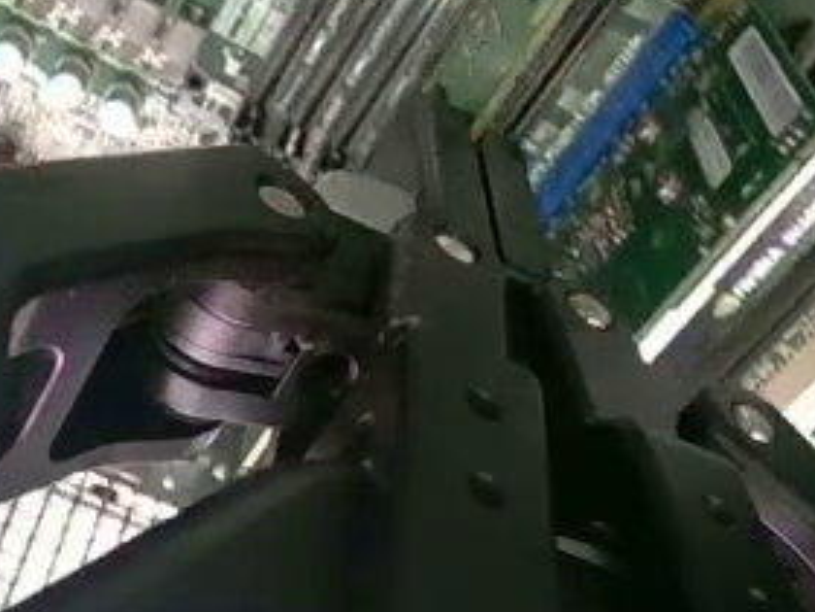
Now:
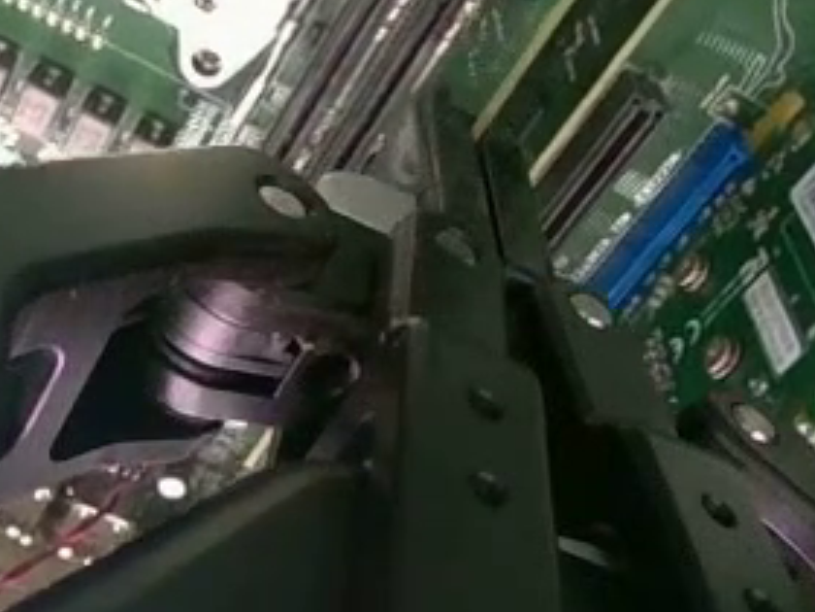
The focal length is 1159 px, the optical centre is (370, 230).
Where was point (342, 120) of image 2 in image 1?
[354, 4]
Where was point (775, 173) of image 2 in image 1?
[718, 40]
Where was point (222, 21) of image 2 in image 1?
out of view
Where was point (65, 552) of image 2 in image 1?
hidden
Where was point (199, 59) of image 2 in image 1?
out of view
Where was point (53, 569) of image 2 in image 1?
hidden
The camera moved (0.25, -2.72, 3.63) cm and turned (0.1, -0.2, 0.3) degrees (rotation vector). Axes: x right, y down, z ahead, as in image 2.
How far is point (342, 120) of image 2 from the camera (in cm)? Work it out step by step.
Same point in image 1: (354, 4)
Lens distortion: small
With the camera's turn undone = (354, 4) rotated by (-0.1, 0.2, -0.3) degrees = (357, 6)
Disparity in y = 6 - 120 = -114 px
Pixels from centre = 6 - 230 = -224 px
Depth = (focal length * move down - pixels from centre * move ahead) / disparity = (1159 * (-2.72) - (-224) * 3.63) / (-114) = (-3152.48 - (-813.12)) / (-114) = -2339.36 / (-114) = 20.5 cm
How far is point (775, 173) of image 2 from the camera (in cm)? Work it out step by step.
Same point in image 1: (718, 40)
Lens distortion: small
With the camera's turn undone = (718, 40) rotated by (-0.1, 0.2, -0.3) degrees = (721, 40)
Disparity in y = 40 - 173 = -133 px
Pixels from centre = 40 - 230 = -190 px
Depth = (focal length * move down - pixels from centre * move ahead) / disparity = (1159 * (-2.72) - (-190) * 3.63) / (-133) = (-3152.48 - (-689.7)) / (-133) = -2462.78 / (-133) = 18.5 cm
